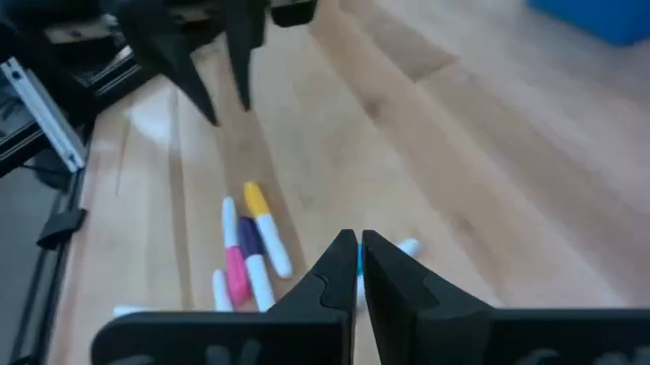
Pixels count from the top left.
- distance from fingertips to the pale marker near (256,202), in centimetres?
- Looks like 15.1 centimetres.
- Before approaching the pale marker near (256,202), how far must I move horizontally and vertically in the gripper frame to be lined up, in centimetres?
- Move the gripper 6.3 centimetres left and 4.4 centimetres down.
